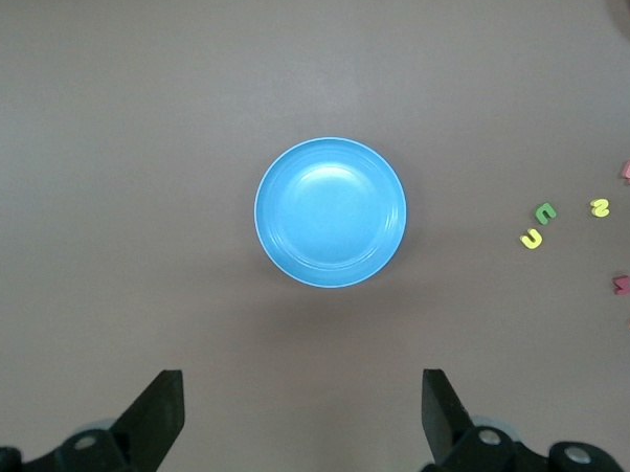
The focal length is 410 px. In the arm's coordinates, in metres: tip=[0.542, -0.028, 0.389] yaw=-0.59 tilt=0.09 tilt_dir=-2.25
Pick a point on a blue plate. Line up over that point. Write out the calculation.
Blue plate: pixel (329, 211)
Where the gripper would land: (324, 219)
Offset right in the image ≈ 0.008 m
Offset up in the image ≈ 0.010 m
Image right, in the arm's axes = (cos(yaw), sin(yaw)) = (cos(-0.59), sin(-0.59)) = (0.831, -0.556)
Image up, in the arm's axes = (-sin(yaw), cos(yaw)) = (0.556, 0.831)
Move = offset right × image right + offset up × image up = 0.008 × (0.831, -0.556) + 0.010 × (0.556, 0.831) = (0.012, 0.004) m
Goal = tip + move = (0.542, -0.028) + (0.012, 0.004) = (0.554, -0.024) m
Length of the move = √(0.012² + 0.004²) = 0.013 m
Lined up before moving (within 0.02 m)? 0.013 < 0.02, so yes
